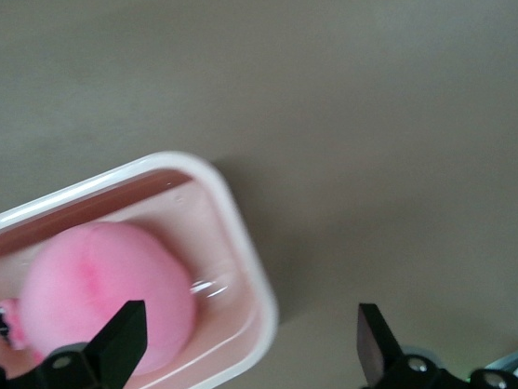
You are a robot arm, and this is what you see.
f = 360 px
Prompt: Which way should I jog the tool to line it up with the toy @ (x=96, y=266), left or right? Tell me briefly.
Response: Hmm, left.

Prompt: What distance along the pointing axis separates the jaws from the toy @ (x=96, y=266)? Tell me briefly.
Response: 183 mm along the approach axis.

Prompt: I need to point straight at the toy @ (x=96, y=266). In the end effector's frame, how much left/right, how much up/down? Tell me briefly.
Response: You'd move 167 mm left and 47 mm down.

